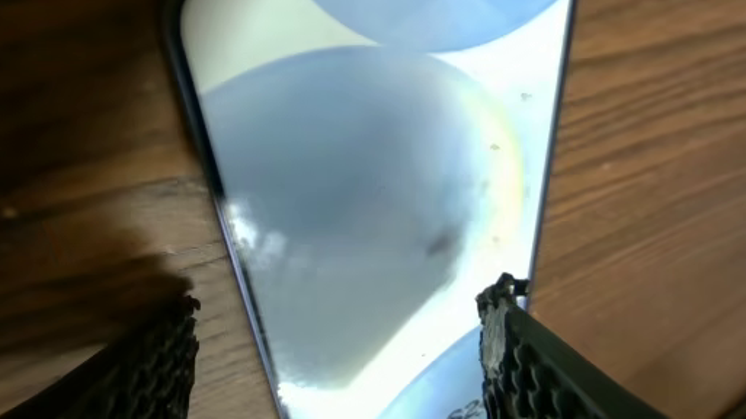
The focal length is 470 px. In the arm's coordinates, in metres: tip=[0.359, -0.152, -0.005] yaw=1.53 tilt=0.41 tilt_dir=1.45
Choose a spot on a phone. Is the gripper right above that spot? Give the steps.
Phone: pixel (367, 41)
Where the gripper would land: (297, 295)
Error right in the picture ≈ 0.015 m
Error up in the picture ≈ 0.054 m
Picture right, in the arm's axes = (cos(yaw), sin(yaw)) = (cos(1.53), sin(1.53)) = (0.041, 0.999)
Picture up, in the arm's axes = (-sin(yaw), cos(yaw)) = (-0.999, 0.041)
Move = error right * picture right + error up * picture up = 0.015 * (0.041, 0.999) + 0.054 * (-0.999, 0.041) = (-0.053, 0.017) m
Goal = tip + move = (0.359, -0.152) + (-0.053, 0.017) = (0.306, -0.135) m
Distance to move = sqrt((-0.053)^2 + 0.017^2) = 0.056 m
Lined up (within 0.02 m)? 0.056 >= 0.02, so no
